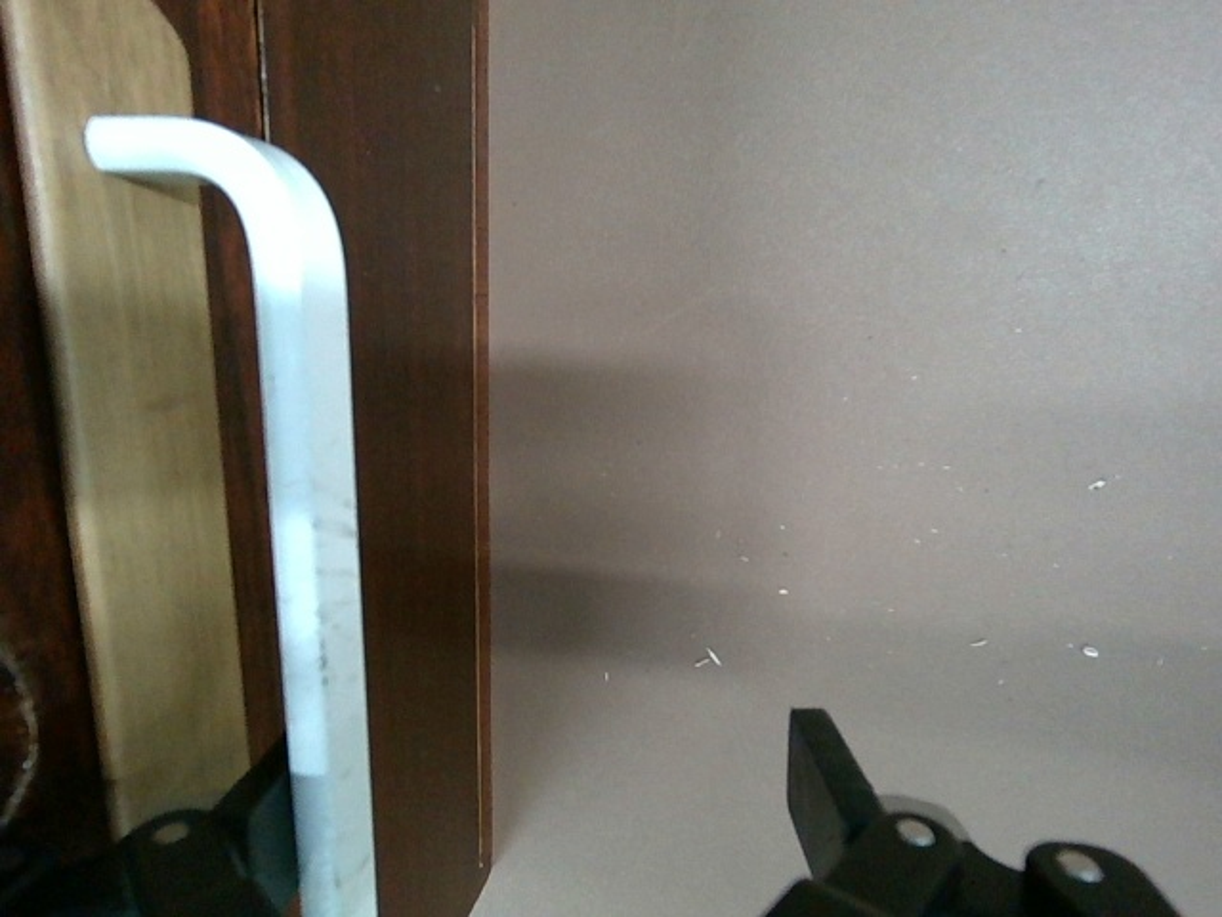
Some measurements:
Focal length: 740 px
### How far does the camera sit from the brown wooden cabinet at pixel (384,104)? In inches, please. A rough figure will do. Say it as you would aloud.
seven inches

